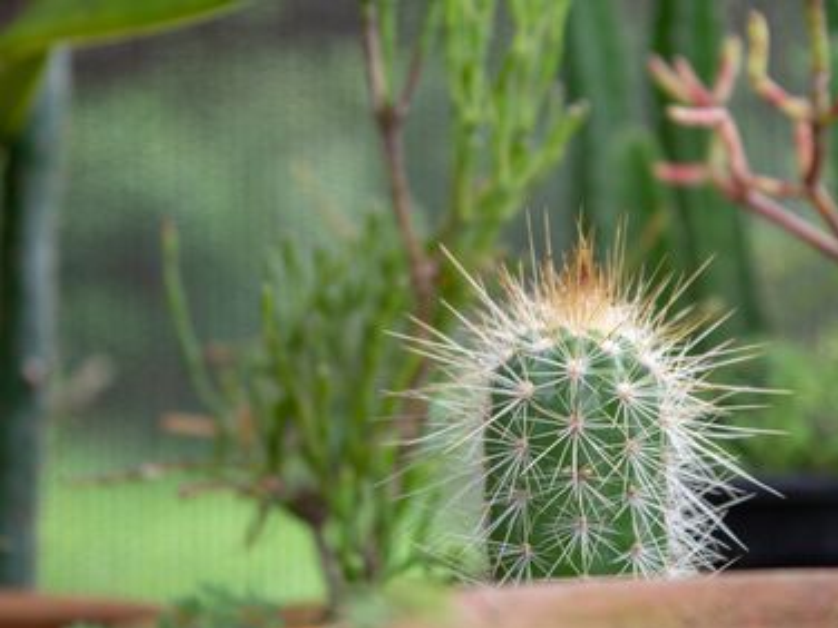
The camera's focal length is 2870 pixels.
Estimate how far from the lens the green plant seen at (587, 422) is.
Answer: 92.6 cm
